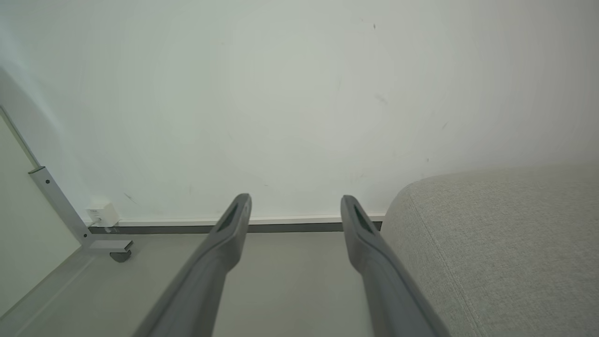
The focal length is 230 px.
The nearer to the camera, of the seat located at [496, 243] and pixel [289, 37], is the seat located at [496, 243].
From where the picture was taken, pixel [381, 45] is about 0.513 m away.
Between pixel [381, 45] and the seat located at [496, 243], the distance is 0.465 m.
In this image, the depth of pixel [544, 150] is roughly 0.572 m.
